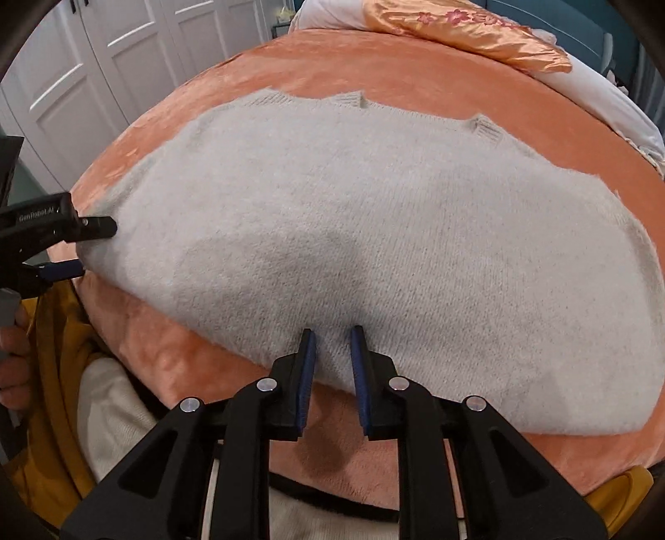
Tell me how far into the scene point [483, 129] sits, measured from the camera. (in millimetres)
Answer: Close to 207 mm.
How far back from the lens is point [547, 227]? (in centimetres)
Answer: The depth is 13.3 cm.
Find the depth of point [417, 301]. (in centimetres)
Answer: 11.6 cm, roughly.
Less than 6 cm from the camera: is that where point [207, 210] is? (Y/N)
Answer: N.
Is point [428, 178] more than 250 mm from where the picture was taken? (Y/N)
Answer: N.
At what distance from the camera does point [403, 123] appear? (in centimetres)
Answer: About 20.0 cm.
